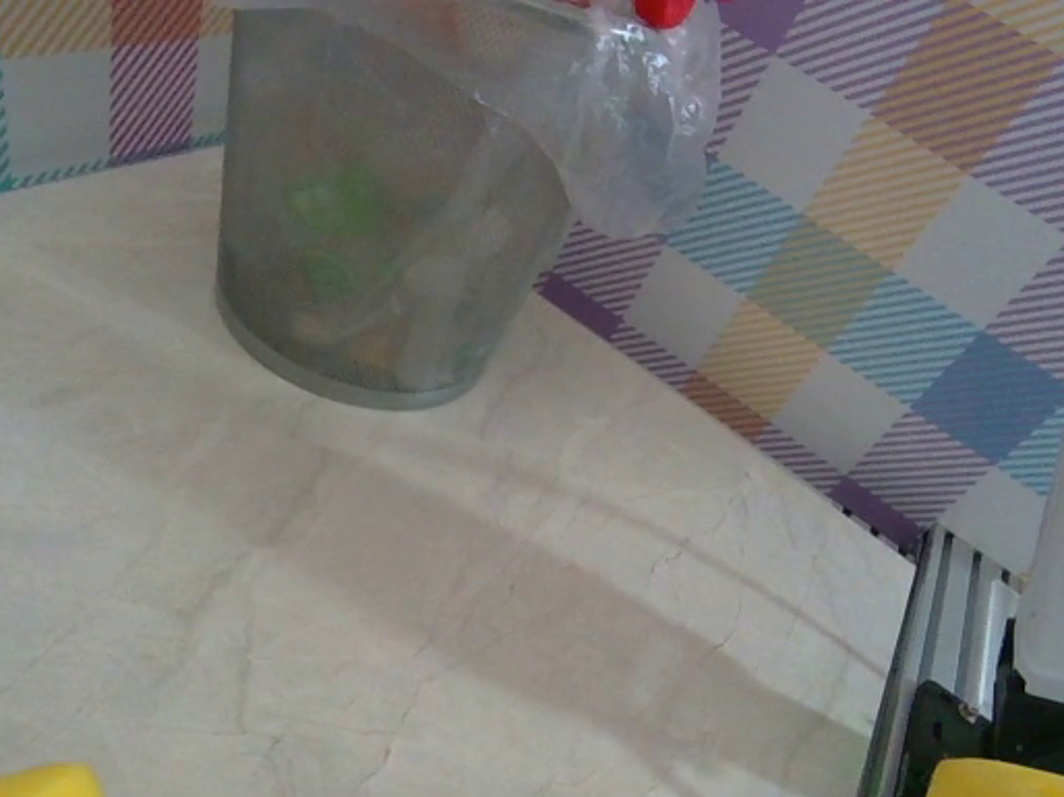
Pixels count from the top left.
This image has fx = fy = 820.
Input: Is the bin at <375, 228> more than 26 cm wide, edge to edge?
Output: No
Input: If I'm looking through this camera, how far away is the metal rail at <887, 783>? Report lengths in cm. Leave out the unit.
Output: 51.4
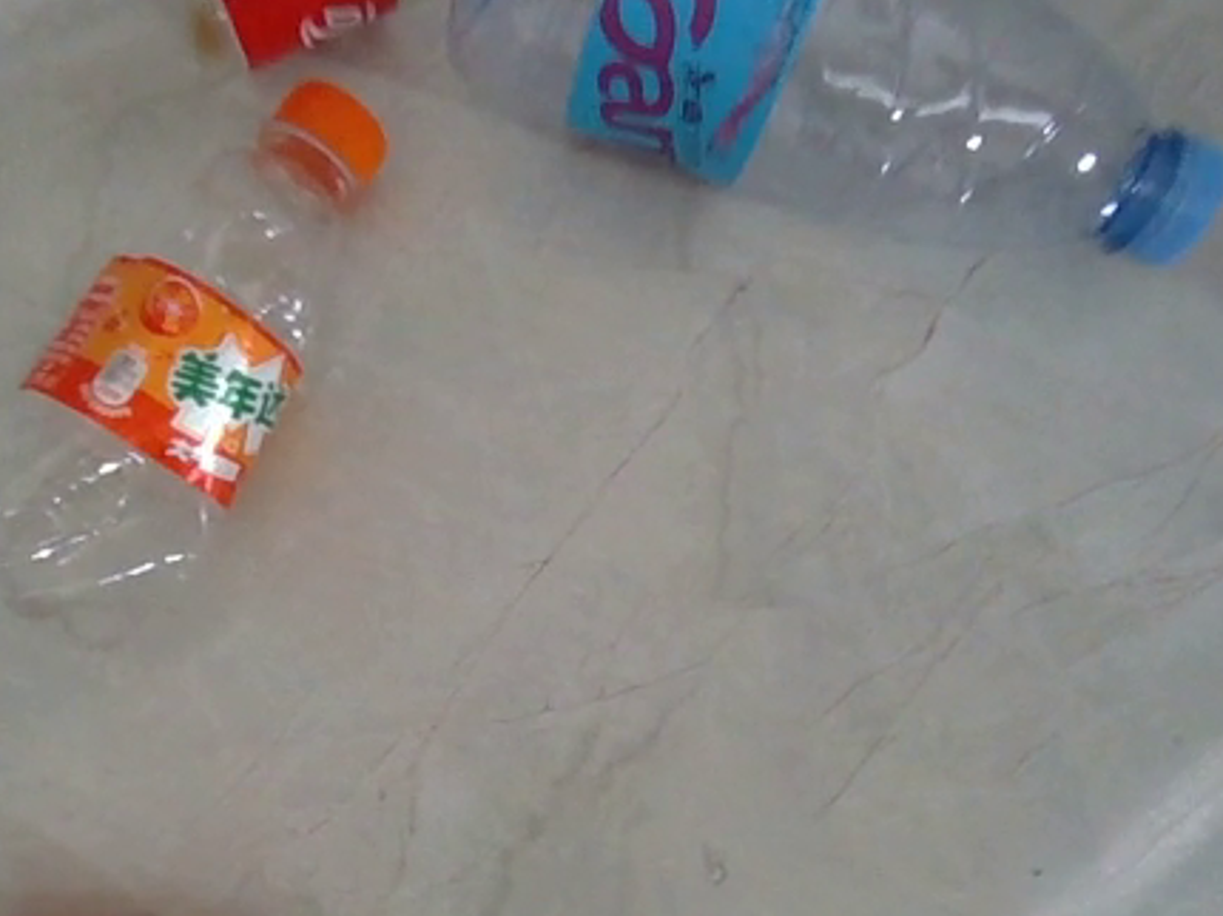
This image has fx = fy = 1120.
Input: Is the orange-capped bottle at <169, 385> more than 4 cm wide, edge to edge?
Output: Yes
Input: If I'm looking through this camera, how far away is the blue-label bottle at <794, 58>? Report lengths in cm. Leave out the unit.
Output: 25.4
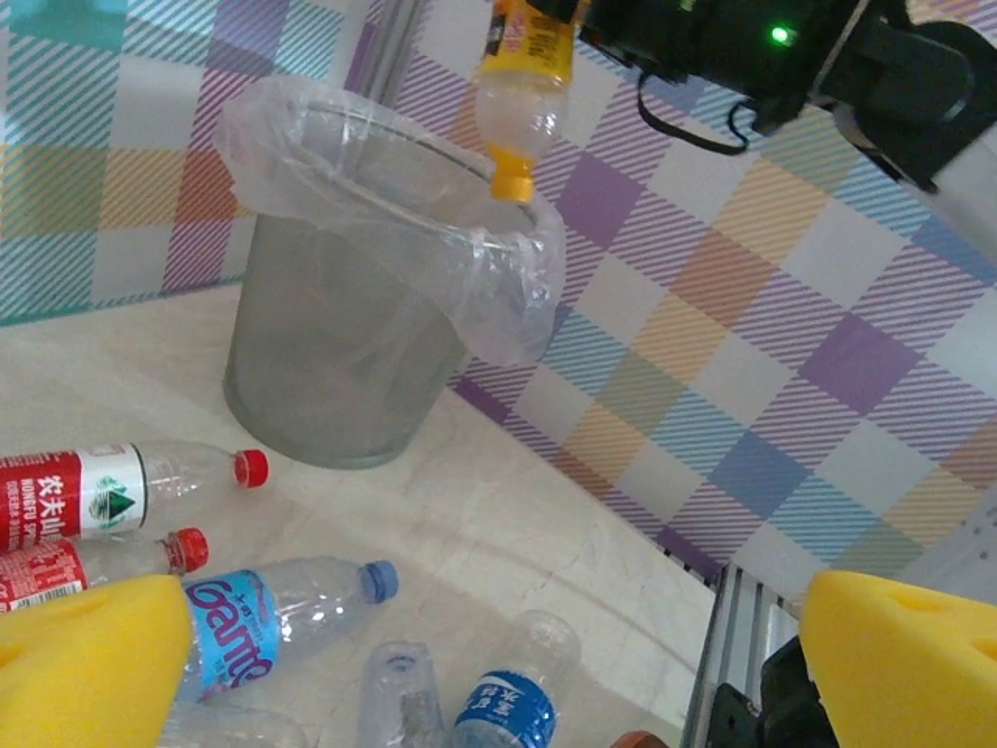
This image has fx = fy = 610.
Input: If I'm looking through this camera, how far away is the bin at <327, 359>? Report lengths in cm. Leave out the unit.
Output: 52.8
